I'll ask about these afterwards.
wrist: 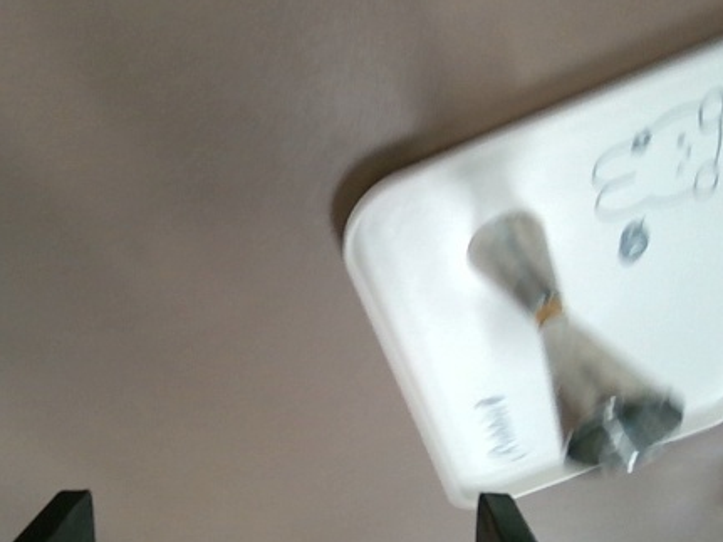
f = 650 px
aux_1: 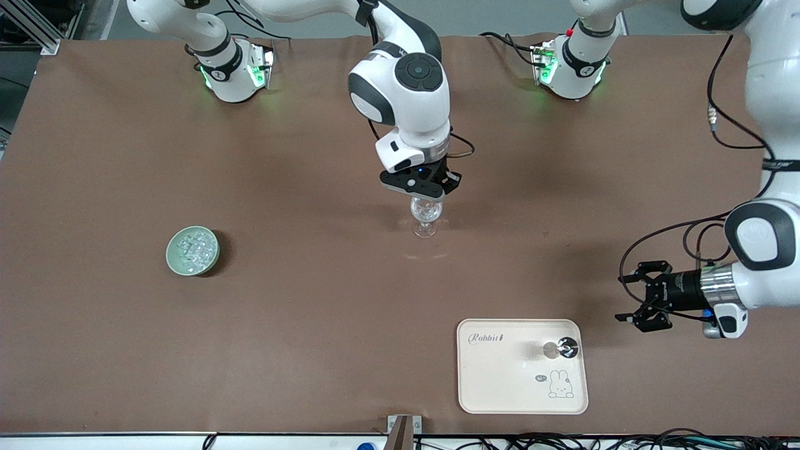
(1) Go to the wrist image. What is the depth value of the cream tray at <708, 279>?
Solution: Looks like 0.381 m.
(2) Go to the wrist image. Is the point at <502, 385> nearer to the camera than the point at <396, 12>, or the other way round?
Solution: The point at <396, 12> is nearer the lens.
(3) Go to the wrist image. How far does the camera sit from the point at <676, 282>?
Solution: Estimated at 0.377 m.
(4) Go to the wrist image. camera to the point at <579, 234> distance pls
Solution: 0.335 m from the camera.
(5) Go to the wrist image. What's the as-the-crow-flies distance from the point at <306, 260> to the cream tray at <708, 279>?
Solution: About 0.236 m.
